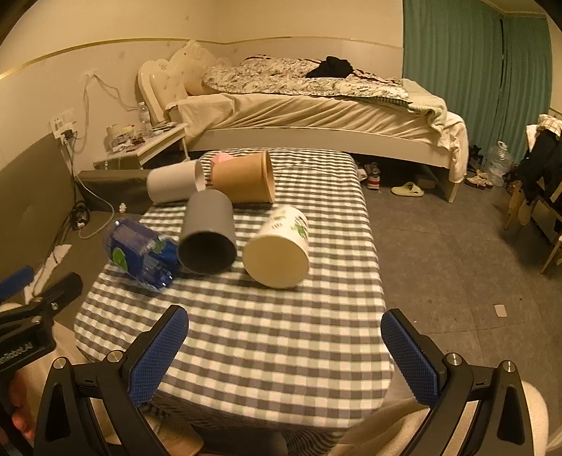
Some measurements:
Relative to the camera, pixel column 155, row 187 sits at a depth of fourteen inches.
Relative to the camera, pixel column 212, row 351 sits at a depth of eight inches.
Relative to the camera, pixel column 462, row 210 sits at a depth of forty-nine inches.
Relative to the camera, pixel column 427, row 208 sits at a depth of forty-nine inches.
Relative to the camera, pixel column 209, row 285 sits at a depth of ten inches.
